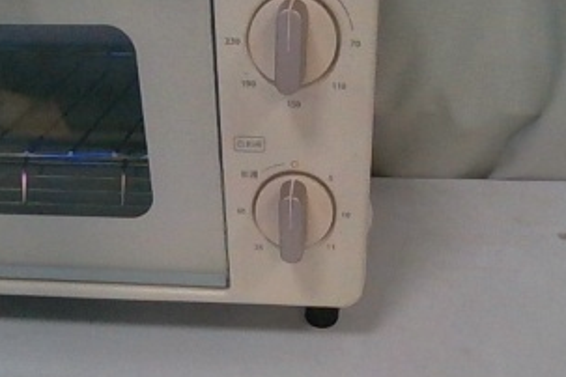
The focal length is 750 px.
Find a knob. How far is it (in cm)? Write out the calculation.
Position in the image: (292, 28)
Edge pixels: (261, 7), (326, 72)
Apparent span = √((326 - 261)² + (72 - 7)²) = 92 px
Physical span ≈ 3.5 cm
Depth = focal length × physical span / apparent span = 750 × 3.5 / 92 = 28.5 cm
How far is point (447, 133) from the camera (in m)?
0.530
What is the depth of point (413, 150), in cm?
54.2
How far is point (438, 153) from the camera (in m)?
0.543
